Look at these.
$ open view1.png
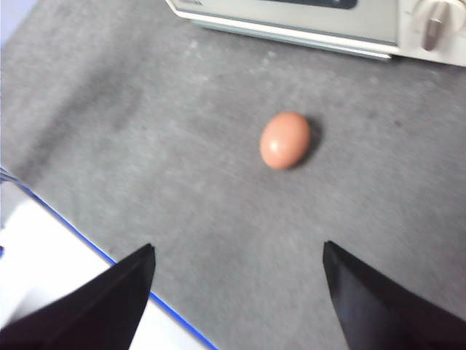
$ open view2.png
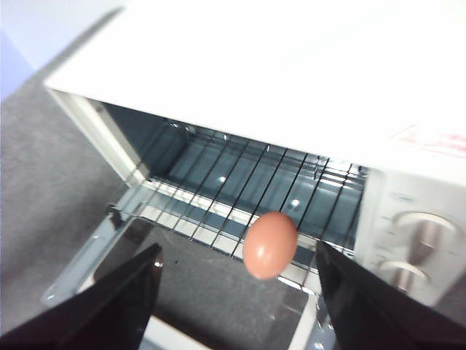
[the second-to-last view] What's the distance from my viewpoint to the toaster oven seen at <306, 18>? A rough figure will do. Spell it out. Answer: three hundred thirty-two millimetres
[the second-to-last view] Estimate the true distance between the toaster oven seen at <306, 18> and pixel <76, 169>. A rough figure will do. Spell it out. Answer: three hundred fifty-five millimetres
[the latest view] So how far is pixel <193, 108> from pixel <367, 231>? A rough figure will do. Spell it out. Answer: one hundred fifty-four millimetres
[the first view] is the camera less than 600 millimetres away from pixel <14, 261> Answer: yes
